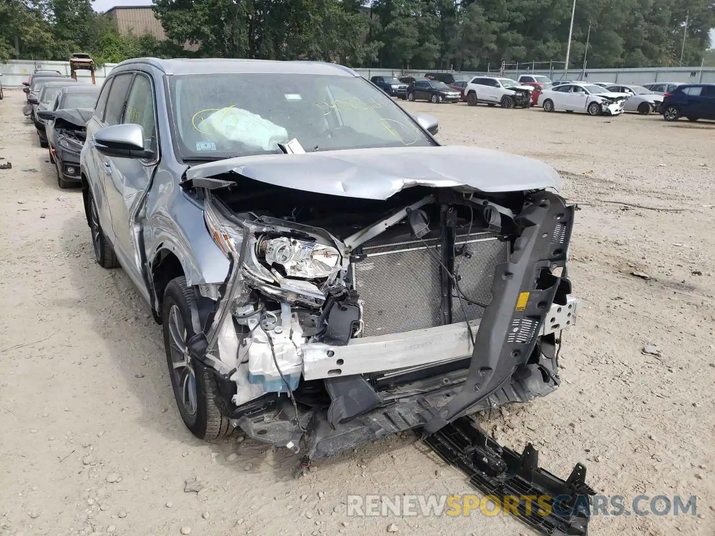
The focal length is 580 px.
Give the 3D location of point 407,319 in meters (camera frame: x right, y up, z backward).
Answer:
(0.26, -0.27, -2.97)

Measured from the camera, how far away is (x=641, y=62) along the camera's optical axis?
72.6m

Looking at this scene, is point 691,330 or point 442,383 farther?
point 691,330

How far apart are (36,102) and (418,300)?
17.9 meters

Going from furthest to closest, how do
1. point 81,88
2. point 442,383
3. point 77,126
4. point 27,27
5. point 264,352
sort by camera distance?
point 27,27 → point 81,88 → point 77,126 → point 442,383 → point 264,352

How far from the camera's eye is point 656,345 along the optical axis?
4.36 m

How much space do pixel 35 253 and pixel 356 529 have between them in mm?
5276

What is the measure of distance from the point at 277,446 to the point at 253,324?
626 mm

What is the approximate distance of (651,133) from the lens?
750 inches

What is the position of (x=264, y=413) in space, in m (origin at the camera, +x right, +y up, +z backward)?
(-0.45, -0.70, -2.77)

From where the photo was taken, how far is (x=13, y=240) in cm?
682

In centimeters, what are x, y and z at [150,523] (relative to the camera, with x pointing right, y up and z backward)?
(-95, -118, -266)

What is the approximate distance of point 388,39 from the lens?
67.5 meters

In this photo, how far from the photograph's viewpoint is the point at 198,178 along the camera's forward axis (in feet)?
9.37

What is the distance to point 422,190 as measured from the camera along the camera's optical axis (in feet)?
9.84

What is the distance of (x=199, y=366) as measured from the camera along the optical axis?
282cm

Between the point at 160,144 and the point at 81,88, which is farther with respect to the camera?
the point at 81,88

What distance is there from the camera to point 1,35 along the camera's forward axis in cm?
5694

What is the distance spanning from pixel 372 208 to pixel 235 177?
74 centimetres

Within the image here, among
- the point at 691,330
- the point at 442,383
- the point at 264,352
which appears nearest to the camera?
the point at 264,352

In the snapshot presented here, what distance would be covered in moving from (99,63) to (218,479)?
62.1 m

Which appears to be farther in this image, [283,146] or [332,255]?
[283,146]

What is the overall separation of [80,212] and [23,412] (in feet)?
17.4
